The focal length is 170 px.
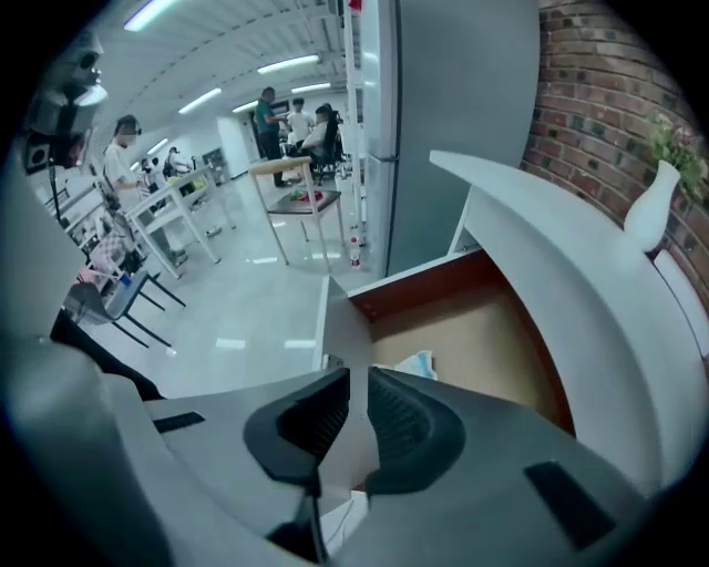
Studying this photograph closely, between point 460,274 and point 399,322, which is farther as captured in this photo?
point 399,322

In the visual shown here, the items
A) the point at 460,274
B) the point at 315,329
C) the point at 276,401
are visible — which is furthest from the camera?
the point at 315,329

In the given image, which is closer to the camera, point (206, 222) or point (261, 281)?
point (261, 281)

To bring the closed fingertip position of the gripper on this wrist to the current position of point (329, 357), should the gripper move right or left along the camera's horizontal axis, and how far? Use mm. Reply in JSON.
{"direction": "left", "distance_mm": 29}

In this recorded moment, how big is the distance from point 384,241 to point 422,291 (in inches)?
17.71

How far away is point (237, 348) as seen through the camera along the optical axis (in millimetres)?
843

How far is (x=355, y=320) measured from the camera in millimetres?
322

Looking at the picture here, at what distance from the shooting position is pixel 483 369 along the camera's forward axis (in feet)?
0.78

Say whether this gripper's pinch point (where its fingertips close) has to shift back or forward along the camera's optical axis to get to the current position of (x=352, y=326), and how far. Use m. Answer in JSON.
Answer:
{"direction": "forward", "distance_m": 0.201}

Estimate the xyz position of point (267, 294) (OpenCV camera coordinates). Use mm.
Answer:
(-637, 85, 1118)

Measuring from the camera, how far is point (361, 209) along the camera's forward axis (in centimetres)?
122.2

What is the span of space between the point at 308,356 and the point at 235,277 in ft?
3.21

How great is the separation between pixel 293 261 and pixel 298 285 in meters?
0.28

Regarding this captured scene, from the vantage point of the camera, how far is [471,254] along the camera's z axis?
258 millimetres

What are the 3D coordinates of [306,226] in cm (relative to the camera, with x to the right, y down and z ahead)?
(-54.2, -60.1, 172.0)

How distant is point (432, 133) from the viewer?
16.01 inches

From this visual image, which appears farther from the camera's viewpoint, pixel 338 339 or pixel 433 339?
pixel 433 339

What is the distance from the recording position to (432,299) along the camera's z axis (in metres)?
0.35

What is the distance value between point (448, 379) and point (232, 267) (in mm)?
1722

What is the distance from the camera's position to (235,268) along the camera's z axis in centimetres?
132.0

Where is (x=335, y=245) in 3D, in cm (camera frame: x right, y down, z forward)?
(-19.1, -32.7, 146.0)

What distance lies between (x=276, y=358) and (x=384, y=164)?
1.02 m

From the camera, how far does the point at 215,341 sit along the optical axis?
0.86m

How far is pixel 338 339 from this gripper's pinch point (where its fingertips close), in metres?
0.15

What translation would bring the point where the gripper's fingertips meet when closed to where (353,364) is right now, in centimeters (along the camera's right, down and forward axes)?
(0.2, 8.6, 15.7)

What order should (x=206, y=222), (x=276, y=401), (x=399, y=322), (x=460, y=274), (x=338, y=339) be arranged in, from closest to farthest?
(x=276, y=401)
(x=338, y=339)
(x=460, y=274)
(x=399, y=322)
(x=206, y=222)

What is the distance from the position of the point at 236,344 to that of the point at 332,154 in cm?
315.5
